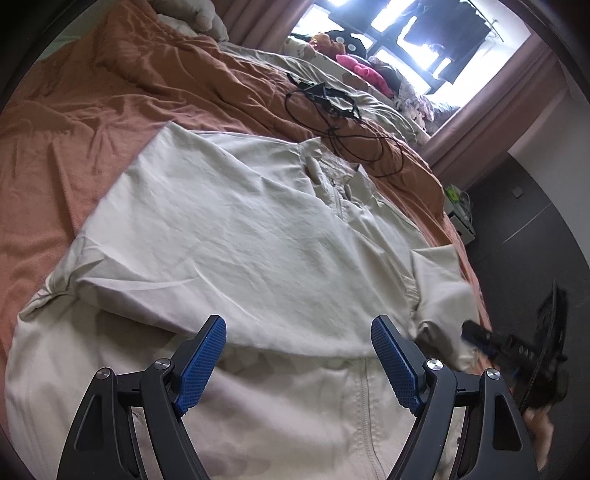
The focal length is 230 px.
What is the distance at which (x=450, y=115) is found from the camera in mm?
1319

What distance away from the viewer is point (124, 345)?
0.434 feet

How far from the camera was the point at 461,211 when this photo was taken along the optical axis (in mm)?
1366

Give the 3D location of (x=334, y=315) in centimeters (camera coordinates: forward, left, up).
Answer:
(24.9, -4.3, -6.7)

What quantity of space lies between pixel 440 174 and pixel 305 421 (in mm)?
1863

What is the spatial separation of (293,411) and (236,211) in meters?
0.24

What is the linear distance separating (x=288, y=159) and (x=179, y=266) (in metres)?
0.29

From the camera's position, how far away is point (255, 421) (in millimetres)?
152

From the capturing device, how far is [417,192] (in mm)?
668

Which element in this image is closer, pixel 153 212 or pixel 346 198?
pixel 153 212

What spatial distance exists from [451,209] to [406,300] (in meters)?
1.39

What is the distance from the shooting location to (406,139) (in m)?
0.94

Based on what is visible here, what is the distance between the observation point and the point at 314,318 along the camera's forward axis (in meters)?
0.23

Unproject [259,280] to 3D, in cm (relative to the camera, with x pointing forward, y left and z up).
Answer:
(23.2, 3.9, -2.5)

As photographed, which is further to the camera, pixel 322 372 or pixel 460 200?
pixel 460 200

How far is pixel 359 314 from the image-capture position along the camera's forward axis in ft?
0.88

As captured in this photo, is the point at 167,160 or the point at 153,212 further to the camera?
the point at 167,160
